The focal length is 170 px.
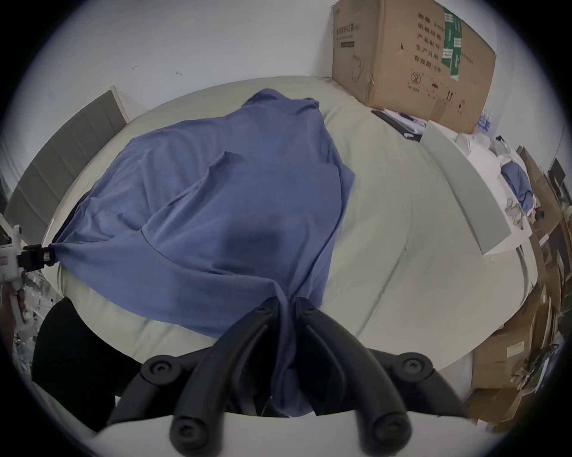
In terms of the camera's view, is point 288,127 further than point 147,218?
Yes

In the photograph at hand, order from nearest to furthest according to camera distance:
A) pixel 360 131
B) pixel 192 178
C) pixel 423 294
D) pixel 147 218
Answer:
pixel 423 294 → pixel 147 218 → pixel 192 178 → pixel 360 131

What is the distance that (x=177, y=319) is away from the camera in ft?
0.391

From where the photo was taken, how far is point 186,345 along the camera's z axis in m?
0.112

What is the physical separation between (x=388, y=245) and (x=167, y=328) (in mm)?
236

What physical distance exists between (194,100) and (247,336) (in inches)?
33.86

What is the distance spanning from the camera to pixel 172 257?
0.141 m

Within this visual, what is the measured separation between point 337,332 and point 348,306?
70 mm

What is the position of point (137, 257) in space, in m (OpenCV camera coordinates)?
(-0.164, 0.032, 0.138)

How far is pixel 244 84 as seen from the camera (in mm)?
601

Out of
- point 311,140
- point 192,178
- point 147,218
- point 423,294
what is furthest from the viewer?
point 311,140

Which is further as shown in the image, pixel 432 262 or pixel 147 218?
pixel 147 218

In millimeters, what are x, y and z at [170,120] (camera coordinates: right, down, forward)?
(-391, -366, 409)

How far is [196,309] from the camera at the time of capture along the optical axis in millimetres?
122

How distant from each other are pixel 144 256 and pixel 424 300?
0.292 meters

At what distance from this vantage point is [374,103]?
377 millimetres

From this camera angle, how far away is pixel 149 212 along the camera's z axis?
172 millimetres

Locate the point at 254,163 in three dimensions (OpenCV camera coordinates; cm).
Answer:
(-4.0, -8.4, 20.4)

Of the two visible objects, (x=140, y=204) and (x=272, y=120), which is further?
(x=272, y=120)

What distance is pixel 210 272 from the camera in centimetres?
13.6

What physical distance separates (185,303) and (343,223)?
0.554 ft

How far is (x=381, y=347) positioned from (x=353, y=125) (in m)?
0.371

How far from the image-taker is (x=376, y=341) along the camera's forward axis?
0.108 m
